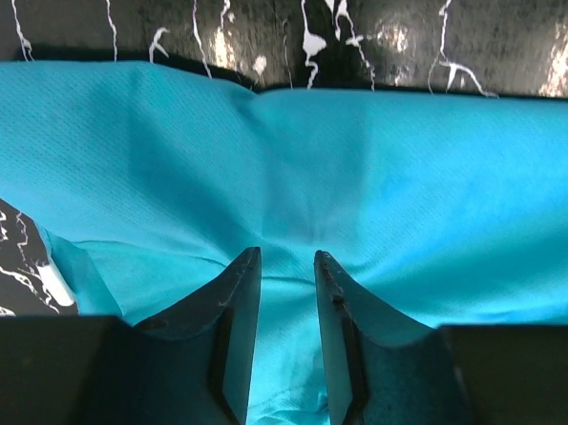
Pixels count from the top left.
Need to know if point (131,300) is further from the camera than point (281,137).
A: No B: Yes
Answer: B
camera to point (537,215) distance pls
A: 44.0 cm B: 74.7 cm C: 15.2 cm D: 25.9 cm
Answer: C
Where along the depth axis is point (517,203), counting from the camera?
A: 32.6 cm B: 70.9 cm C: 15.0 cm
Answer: C
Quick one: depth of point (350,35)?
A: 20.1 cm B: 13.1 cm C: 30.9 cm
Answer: B
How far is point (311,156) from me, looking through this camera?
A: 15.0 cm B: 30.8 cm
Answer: A
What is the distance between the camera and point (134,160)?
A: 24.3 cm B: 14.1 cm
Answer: B
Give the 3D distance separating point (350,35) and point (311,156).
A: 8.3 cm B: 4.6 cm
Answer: B
